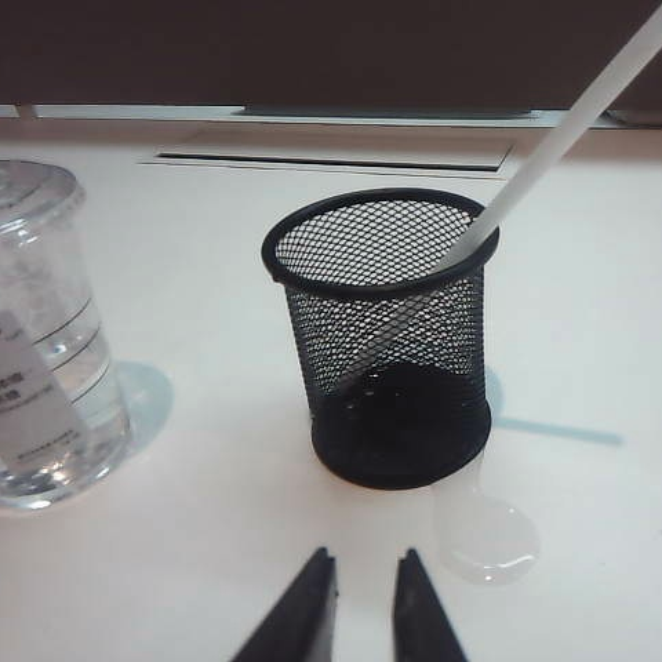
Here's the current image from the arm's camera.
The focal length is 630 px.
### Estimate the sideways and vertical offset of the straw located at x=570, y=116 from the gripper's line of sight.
Move 48 mm to the right and 39 mm up to align with the straw located at x=570, y=116.

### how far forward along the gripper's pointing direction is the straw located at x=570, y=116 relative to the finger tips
125 mm along the approach axis.

